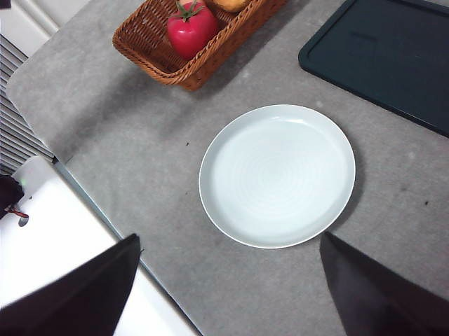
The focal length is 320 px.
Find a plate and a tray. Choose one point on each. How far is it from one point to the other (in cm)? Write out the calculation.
Plate: at (276, 176), depth ≈ 38.4 cm
Tray: at (386, 57), depth ≈ 40.3 cm
Offset in the image plane ≈ 20.7 cm
Depth offset = 40.3 - 38.4 = 1.9 cm
Distance = √(offset in the image plane² + depth offset²) = √(20.7² + 1.9²) = 20.8 cm
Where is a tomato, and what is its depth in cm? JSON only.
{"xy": [190, 29], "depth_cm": 46.2}
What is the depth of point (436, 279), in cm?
29.2
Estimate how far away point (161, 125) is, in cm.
48.8
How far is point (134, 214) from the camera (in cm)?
43.3
